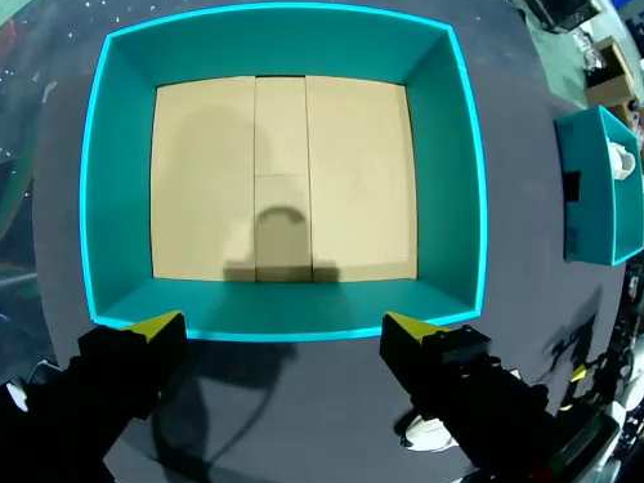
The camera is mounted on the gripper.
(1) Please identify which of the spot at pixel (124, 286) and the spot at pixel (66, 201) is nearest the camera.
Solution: The spot at pixel (124, 286) is the nearer one.
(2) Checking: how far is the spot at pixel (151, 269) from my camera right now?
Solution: I'd say 312 millimeters.
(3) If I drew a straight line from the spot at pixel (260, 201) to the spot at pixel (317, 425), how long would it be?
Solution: Somewhere around 361 millimeters.
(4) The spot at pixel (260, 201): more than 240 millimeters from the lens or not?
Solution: Yep.
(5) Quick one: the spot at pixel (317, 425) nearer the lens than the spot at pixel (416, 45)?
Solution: Nope.
